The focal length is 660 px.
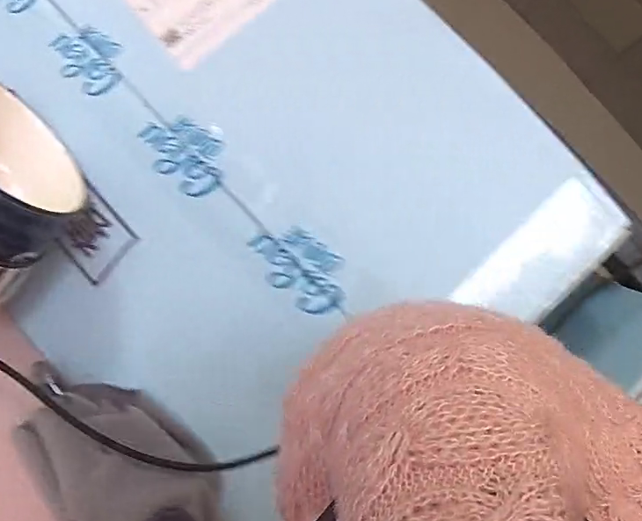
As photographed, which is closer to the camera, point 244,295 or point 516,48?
point 244,295

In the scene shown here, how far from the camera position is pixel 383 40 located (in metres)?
0.328

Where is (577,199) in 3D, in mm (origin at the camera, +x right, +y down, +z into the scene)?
(128, -33, 314)

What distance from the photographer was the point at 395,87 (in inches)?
12.86

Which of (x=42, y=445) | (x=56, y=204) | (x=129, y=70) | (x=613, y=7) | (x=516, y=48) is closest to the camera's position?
(x=42, y=445)

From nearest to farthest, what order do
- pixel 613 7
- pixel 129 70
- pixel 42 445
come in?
pixel 42 445
pixel 129 70
pixel 613 7

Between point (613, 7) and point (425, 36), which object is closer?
point (425, 36)

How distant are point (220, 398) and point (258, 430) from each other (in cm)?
2.6

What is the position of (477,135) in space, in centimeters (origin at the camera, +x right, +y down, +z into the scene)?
(7.7, -6.4, 32.1)

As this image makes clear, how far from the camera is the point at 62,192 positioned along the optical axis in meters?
0.318

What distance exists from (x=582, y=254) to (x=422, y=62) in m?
0.128

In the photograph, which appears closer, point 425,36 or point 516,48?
point 425,36

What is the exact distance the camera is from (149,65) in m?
0.343

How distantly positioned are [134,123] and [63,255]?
8.0 centimetres

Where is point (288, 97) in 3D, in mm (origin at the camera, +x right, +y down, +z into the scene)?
(-19, -84, 333)

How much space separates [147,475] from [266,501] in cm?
8.0

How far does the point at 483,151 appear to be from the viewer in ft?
1.051

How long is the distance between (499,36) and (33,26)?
13.376ft

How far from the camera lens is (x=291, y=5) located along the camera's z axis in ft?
1.095

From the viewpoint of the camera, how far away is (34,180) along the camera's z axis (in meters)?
0.322

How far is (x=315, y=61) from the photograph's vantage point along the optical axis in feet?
1.089

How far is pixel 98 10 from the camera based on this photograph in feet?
1.137

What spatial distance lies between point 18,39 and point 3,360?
18.9 centimetres
